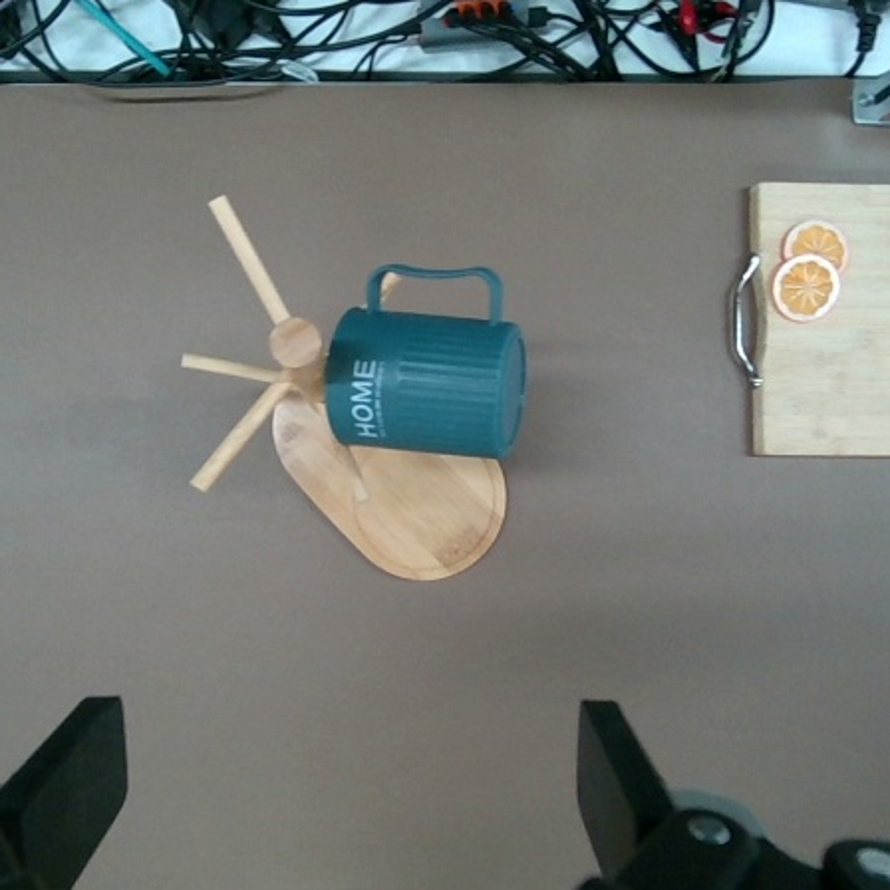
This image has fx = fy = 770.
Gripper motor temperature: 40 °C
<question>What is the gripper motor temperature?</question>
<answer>The gripper motor temperature is 40 °C.</answer>
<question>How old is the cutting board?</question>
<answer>Can't tell from the photo.</answer>
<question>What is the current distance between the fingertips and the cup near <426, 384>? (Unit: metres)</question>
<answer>0.265</answer>
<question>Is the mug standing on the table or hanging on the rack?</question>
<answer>The mug is hanging on the wooden rack.</answer>
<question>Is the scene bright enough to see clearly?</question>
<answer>Yes, it's evenly lit.</answer>
